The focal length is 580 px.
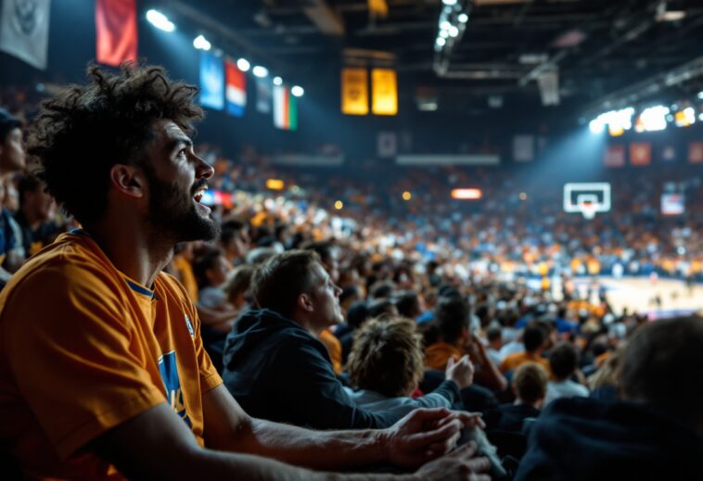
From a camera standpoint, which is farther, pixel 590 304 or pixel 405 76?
pixel 405 76

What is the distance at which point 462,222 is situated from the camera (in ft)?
91.1

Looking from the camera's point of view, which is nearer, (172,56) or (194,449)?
(194,449)

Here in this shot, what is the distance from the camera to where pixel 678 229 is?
2641cm

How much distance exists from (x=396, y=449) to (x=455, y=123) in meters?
28.3

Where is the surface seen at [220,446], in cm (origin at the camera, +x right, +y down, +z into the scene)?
(-37, 58, 164)

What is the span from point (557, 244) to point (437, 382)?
24.5 meters

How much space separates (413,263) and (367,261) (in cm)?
370

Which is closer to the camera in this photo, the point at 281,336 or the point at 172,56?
the point at 281,336

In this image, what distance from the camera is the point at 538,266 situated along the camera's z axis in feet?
75.3

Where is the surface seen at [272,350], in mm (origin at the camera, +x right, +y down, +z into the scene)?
(-299, 416, 2178)

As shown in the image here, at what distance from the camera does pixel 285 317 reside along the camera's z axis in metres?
2.53

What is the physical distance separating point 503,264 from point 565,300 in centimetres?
662

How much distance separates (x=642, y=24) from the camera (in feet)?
45.2

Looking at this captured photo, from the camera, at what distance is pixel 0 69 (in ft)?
47.4

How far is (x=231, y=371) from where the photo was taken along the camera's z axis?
2.30 metres

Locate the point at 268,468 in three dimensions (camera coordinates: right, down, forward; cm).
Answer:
(-16, 44, 112)

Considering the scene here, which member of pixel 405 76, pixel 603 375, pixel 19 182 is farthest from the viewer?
pixel 405 76

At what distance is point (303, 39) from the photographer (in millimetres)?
19281

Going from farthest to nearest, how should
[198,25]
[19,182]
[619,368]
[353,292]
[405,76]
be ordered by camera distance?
1. [405,76]
2. [198,25]
3. [353,292]
4. [19,182]
5. [619,368]

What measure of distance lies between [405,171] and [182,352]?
2837 cm

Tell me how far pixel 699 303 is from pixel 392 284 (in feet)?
56.8

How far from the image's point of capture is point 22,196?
4.07 metres
